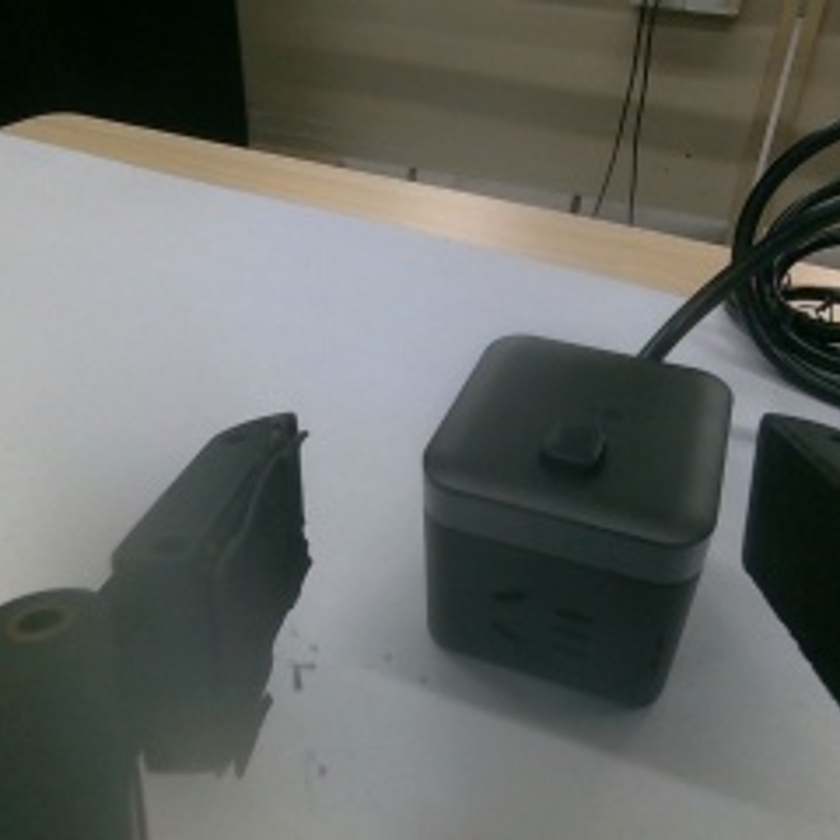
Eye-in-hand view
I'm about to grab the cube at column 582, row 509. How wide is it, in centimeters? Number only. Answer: 6
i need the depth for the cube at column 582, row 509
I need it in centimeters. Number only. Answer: 15
